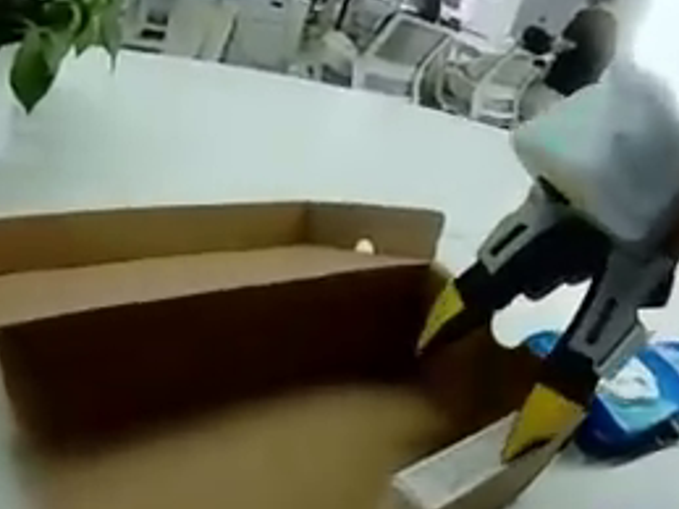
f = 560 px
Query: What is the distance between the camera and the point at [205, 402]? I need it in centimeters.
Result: 31.9 centimeters
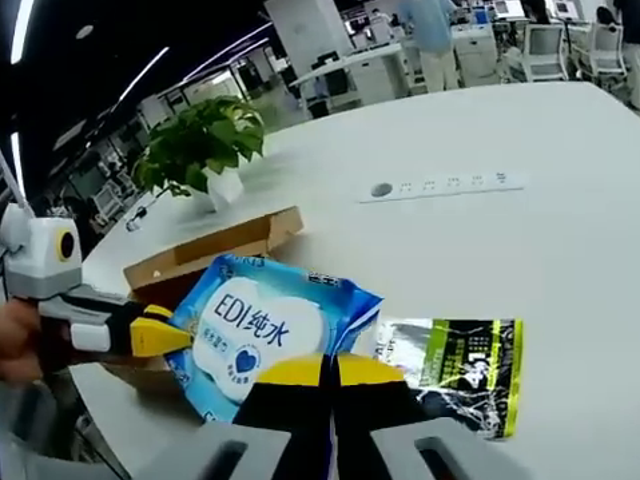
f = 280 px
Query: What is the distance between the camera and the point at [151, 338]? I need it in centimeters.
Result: 16.5 centimeters
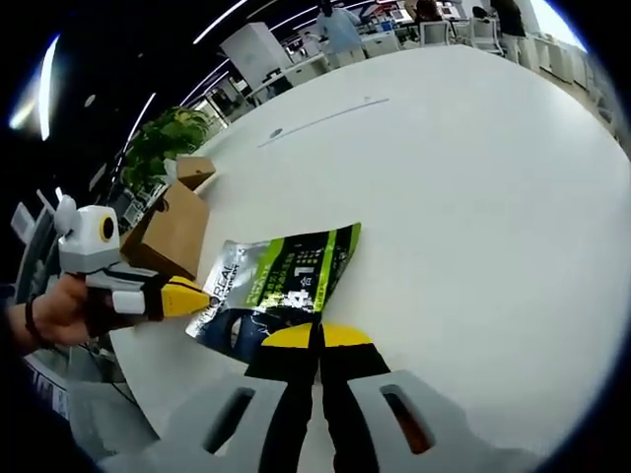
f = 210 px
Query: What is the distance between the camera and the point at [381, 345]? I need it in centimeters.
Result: 10.5 centimeters
